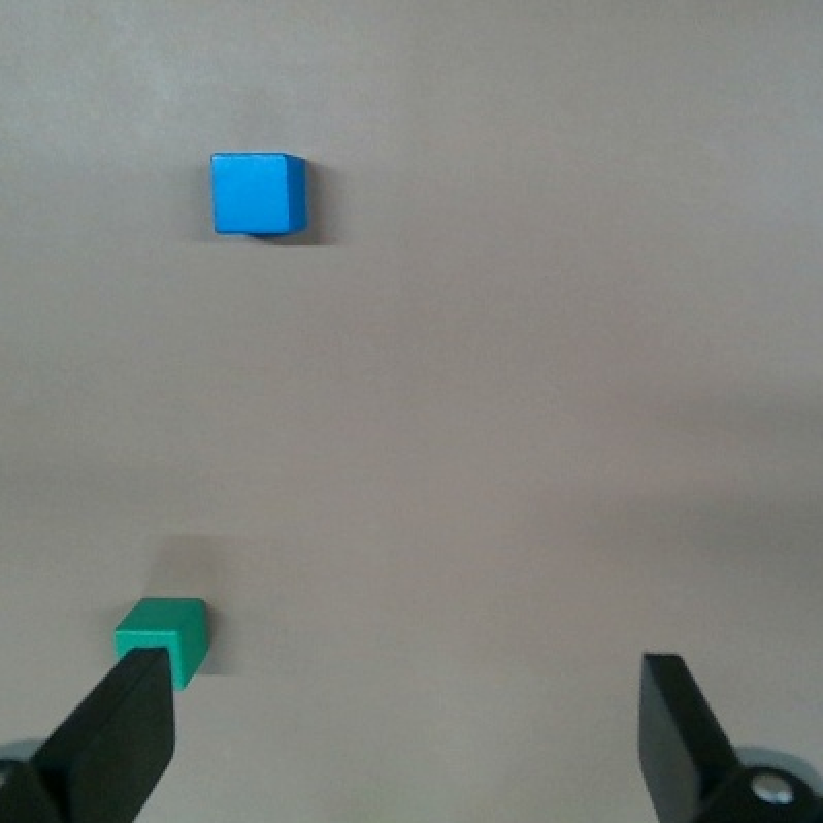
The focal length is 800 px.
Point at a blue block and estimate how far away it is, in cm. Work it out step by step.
Location: (258, 184)
Opposite edges: (258, 153), (258, 234)
Size in the image = 234 - 153 = 81 px
Physical size ~ 4.9 cm
Distance = focal length * physical size / size in the image = 800 * 4.9 / 81 = 48.4 cm
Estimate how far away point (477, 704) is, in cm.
62.6
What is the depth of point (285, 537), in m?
0.600
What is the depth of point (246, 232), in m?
0.507
